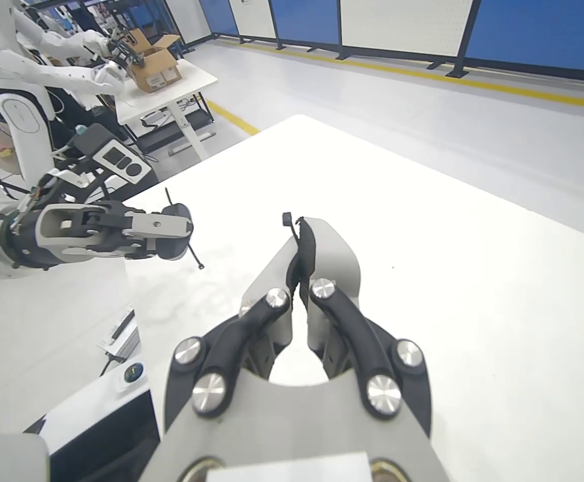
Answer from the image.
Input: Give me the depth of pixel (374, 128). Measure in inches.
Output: 65.5 inches.
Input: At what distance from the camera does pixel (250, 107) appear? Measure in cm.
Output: 237.1 centimetres.
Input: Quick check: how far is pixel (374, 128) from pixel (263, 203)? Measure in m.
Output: 1.573 metres.
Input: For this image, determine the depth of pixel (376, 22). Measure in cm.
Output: 208.8 centimetres.
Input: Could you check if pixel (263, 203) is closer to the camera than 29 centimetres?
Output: Nope.
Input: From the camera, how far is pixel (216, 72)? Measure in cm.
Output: 322.3 centimetres.
